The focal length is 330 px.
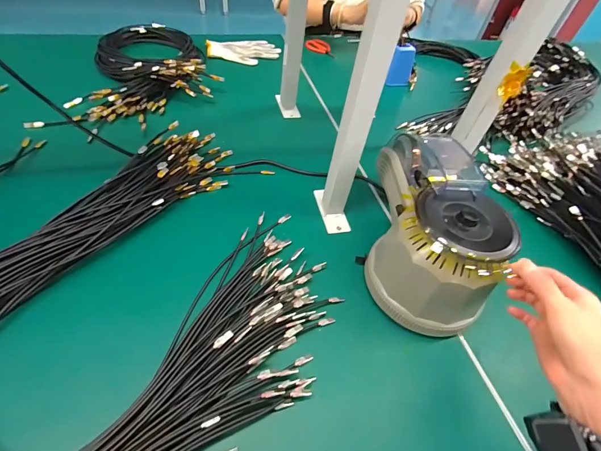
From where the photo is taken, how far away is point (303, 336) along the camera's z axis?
41.2cm

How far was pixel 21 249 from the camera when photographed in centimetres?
41.0

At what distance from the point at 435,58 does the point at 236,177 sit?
87.6cm

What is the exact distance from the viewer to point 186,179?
1.794ft

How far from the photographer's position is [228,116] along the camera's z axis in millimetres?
727

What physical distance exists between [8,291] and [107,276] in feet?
0.342

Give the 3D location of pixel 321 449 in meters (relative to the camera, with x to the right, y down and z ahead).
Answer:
(0.023, 0.253, 0.368)

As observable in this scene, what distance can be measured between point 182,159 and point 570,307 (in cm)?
55.6

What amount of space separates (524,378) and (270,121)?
0.636m

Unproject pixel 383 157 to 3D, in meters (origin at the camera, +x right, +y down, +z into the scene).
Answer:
(0.137, -0.113, 0.538)

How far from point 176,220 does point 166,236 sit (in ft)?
0.099

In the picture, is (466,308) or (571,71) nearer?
(466,308)

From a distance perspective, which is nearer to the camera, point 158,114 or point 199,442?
point 199,442

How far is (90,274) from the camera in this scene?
1.464ft

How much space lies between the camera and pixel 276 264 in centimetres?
45.6

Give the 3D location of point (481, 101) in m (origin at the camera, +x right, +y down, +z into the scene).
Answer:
(0.247, -0.168, 0.443)

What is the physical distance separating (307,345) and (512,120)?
2.545 feet

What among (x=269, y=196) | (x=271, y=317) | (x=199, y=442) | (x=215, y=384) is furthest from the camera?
(x=269, y=196)

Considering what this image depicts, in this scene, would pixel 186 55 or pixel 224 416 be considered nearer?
pixel 224 416

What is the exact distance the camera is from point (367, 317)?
436mm

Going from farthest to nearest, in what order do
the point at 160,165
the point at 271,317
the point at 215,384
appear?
the point at 160,165 → the point at 271,317 → the point at 215,384

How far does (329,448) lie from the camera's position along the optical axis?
0.369m

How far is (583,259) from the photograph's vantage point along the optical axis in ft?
1.783
